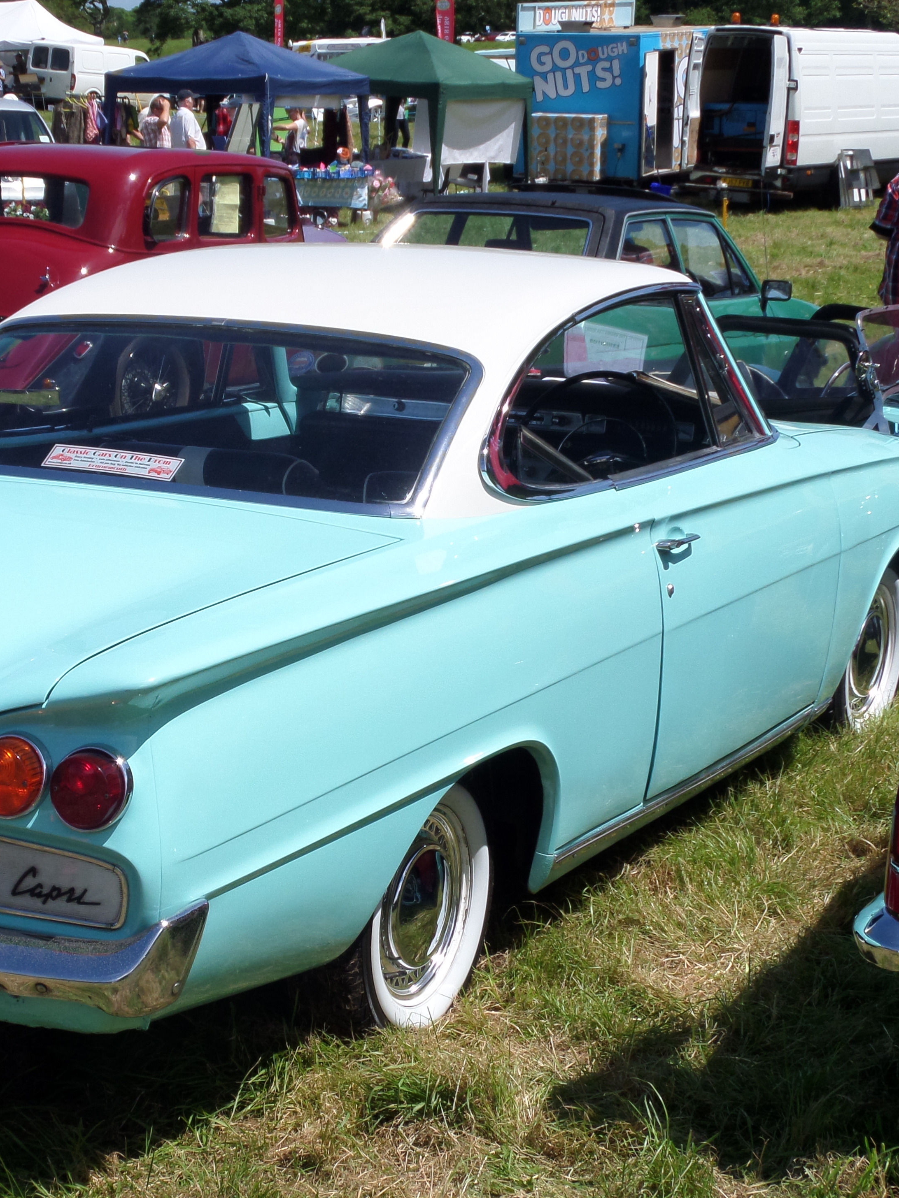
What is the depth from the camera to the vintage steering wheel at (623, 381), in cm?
611.5
